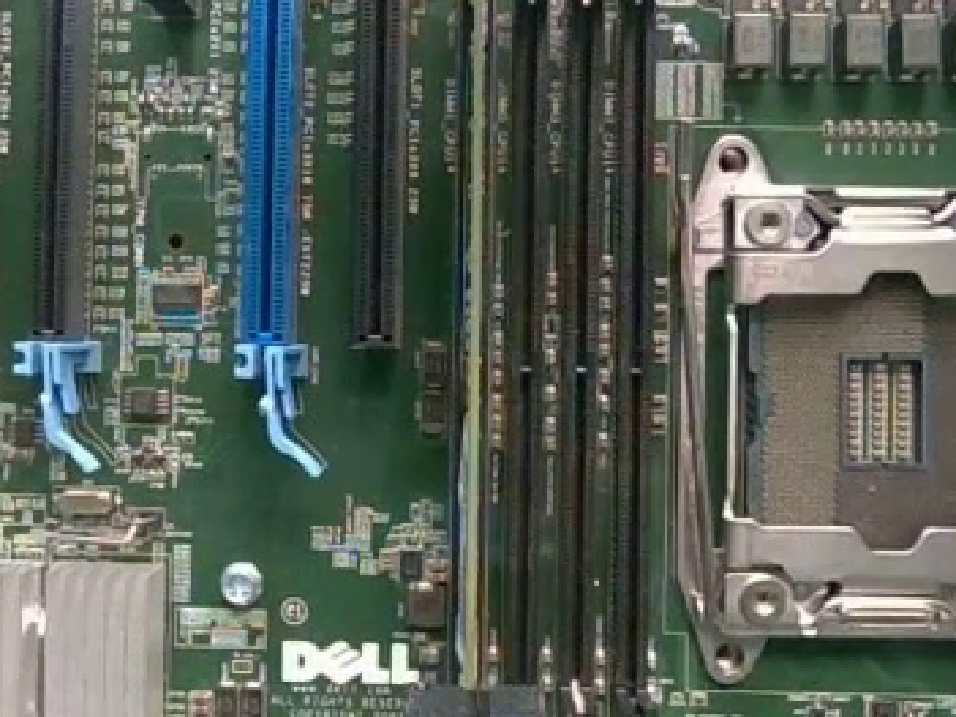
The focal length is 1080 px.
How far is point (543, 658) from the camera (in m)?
0.205
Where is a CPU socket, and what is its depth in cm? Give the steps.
Location: (881, 464)
Edges: (886, 192), (886, 636)
Size in the image = 636 - 192 = 444 px
Actual size: about 8.4 cm
Depth = focal length * actual size / size in the image = 1080 * 8.4 / 444 = 20.4 cm
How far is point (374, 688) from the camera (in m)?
0.210
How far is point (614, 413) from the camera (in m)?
0.207
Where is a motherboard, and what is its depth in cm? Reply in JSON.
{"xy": [409, 186], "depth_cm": 21.2}
